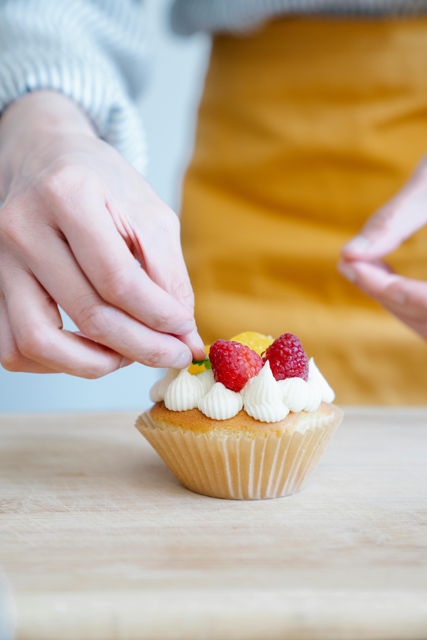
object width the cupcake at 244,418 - 7 cm
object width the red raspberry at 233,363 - 2 cm
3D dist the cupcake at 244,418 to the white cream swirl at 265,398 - 1 cm
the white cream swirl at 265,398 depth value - 30 cm
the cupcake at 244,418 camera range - 31 cm
